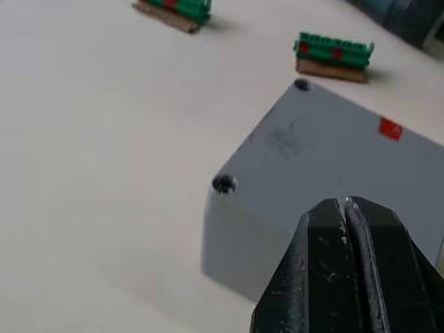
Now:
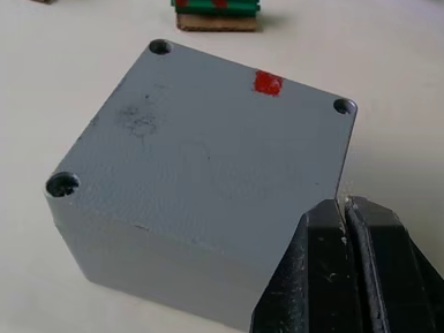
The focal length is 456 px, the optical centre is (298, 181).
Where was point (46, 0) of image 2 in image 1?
[190, 31]
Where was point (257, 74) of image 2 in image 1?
[381, 120]
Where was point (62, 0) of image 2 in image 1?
[203, 33]
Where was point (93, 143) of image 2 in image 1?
[249, 155]
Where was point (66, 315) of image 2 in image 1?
[181, 298]
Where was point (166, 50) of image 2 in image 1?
[307, 88]
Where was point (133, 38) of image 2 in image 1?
[257, 73]
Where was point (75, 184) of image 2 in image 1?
[231, 186]
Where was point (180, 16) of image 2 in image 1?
[299, 61]
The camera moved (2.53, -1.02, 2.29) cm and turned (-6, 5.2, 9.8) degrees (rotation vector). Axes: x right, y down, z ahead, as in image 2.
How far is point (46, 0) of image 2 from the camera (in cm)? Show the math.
Match in image 1: (190, 31)
Lens distortion: small
With the camera's turn undone = (190, 31) rotated by (6, -5.2, -9.8) degrees = (110, -3)
Parallax in x = 110 - 46 = 64 px
Pixels from centre = 110 - 298 = -188 px
Depth = (focal length * move right - pixels from centre * move ahead) / parallax = (456 * 2.53 - (-188) * 2.29) / 64 = (1153.68 - (-430.52)) / 64 = 1584.2 / 64 = 24.8 cm
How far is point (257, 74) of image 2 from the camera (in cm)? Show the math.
Match in image 1: (381, 120)
Lens distortion: small
With the camera's turn undone = (381, 120) rotated by (6, -5.2, -9.8) degrees = (325, 62)
Parallax in x = 325 - 257 = 68 px
Pixels from centre = 325 - 298 = 27 px
Depth = (focal length * move right - pixels from centre * move ahead) / parallax = (456 * 2.53 - 27 * 2.29) / 68 = (1153.68 - 61.83) / 68 = 1091.85 / 68 = 16.1 cm
